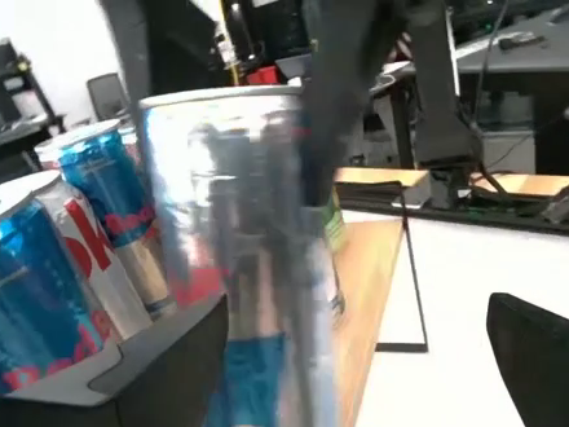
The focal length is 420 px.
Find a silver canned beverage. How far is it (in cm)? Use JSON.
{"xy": [243, 238], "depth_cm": 11.9}
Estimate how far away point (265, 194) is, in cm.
11.6
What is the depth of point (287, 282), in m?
0.126
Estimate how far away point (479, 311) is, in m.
0.439
